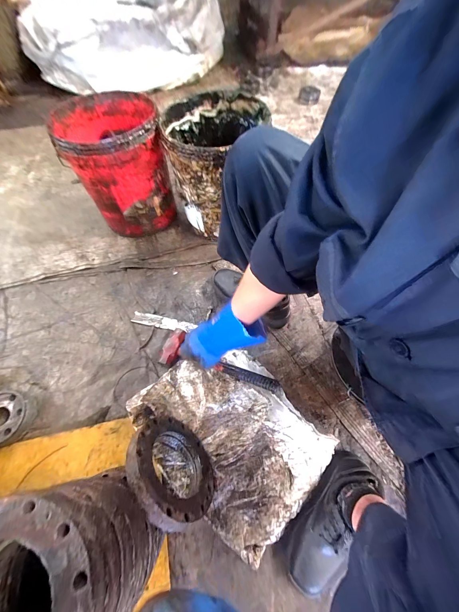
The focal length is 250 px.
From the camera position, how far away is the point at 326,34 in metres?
1.48

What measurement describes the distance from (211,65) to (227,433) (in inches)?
74.95

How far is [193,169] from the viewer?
2.145 ft

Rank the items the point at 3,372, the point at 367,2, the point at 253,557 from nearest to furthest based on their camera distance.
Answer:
the point at 253,557, the point at 3,372, the point at 367,2

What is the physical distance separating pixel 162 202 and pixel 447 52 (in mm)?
825

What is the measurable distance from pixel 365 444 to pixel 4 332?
105.9cm

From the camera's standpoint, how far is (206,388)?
643 mm

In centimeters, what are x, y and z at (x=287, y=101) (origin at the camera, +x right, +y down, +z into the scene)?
(29.7, -104.2, 125.3)

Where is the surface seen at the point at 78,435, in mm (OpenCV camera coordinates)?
(-371, 320, 607)

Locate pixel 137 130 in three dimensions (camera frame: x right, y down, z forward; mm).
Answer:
(-240, -456, 640)

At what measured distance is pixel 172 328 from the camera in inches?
29.05

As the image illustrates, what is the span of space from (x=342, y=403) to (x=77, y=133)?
1162 millimetres

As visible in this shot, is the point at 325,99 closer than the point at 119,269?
No

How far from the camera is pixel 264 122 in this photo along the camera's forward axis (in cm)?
65.6

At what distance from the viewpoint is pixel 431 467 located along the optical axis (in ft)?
0.90

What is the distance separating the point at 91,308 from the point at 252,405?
0.58m

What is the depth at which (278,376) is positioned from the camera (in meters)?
0.68

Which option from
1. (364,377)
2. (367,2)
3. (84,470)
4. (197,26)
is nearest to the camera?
(364,377)

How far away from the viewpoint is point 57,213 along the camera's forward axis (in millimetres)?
994

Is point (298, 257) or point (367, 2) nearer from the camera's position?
point (298, 257)

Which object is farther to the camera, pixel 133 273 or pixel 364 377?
pixel 133 273

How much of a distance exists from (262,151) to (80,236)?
0.87m

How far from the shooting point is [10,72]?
1706mm
